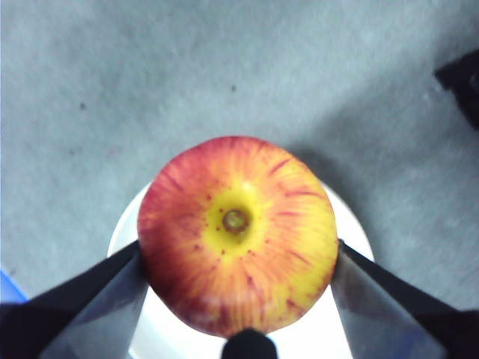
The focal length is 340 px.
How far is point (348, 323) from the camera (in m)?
0.110
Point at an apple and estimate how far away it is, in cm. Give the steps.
Location: (236, 224)
Opposite edges: (141, 249), (334, 222)
Size in the image = √((334 - 141)² + (249 - 222)²) = 195 px
Physical size ≈ 6.2 cm
Distance = focal length · physical size / size in the image = 340 · 6.2 / 195 = 10.8 cm
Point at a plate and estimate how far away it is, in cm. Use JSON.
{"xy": [162, 336], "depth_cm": 28.4}
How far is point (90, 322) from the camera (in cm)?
8.4
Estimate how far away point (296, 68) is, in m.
0.253
